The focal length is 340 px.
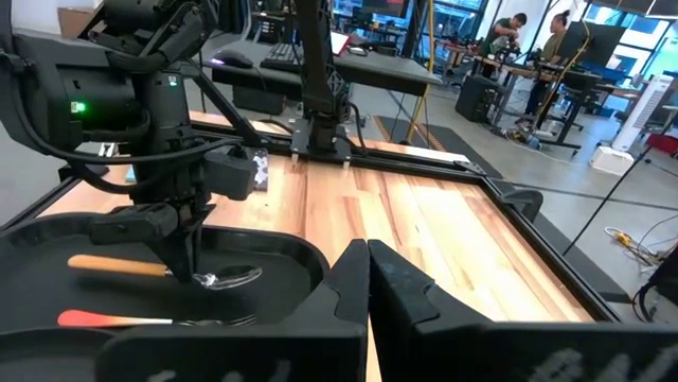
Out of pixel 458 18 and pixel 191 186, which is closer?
pixel 191 186

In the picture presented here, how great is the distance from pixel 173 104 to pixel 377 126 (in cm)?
319.8

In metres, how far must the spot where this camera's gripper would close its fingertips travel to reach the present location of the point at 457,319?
0.051

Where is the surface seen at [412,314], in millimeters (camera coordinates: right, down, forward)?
(14, 22, 63)

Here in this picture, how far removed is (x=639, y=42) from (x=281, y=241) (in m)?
5.640

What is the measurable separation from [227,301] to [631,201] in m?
4.093

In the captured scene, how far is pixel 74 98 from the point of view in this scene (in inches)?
9.02

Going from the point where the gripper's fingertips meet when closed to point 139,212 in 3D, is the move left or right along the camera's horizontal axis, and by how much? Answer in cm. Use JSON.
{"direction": "left", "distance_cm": 16.2}

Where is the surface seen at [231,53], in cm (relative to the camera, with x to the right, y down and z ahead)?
(-33.4, -44.4, 108.7)

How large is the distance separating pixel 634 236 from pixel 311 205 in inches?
120.58

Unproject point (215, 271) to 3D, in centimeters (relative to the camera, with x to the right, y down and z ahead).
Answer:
(-14.0, 9.0, 39.6)

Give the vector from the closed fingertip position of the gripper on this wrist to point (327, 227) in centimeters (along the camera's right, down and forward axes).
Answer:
(-2.3, 3.3, 40.8)

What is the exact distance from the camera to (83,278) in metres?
0.350

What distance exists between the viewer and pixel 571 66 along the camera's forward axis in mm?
3521

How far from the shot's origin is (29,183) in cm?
192.1

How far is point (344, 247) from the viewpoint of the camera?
1.583ft

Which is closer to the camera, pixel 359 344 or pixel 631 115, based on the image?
pixel 359 344

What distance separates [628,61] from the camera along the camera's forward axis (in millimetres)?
4242

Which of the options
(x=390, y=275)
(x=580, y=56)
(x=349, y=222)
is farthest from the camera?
(x=580, y=56)

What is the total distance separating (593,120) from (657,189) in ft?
5.421

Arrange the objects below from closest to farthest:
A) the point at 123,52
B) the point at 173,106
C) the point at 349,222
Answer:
the point at 123,52, the point at 173,106, the point at 349,222

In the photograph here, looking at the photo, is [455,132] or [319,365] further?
[455,132]

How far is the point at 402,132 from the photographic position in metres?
3.448

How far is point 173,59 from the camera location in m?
0.271

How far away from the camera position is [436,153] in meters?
0.864

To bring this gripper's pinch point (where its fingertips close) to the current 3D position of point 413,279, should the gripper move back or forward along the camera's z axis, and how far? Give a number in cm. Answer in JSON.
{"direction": "back", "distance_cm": 3.2}

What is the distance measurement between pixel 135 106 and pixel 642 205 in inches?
166.11
